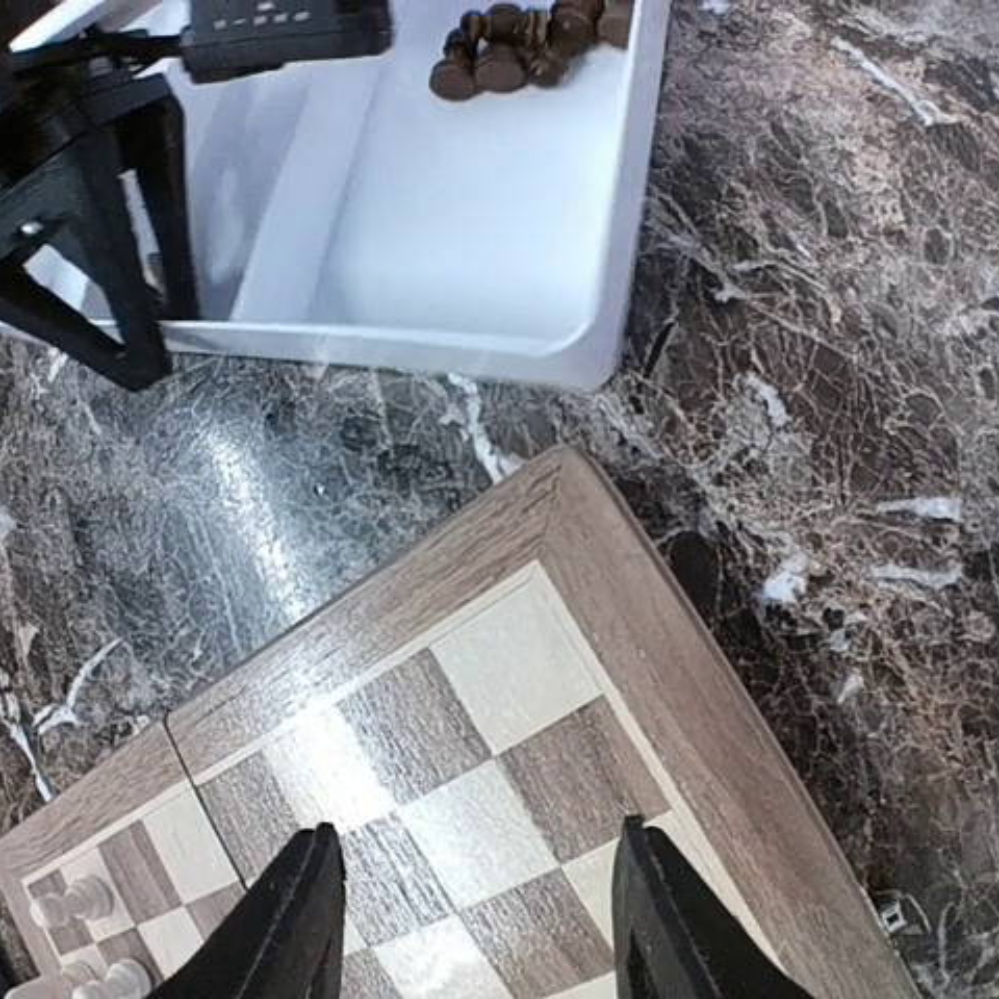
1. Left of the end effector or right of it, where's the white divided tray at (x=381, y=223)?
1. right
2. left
2
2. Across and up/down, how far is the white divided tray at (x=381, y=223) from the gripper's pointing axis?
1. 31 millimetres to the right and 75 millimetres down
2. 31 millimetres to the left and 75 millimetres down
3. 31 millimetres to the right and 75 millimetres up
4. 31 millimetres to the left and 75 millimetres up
4
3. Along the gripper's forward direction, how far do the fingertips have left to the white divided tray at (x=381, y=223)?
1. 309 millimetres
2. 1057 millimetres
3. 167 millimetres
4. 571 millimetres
3
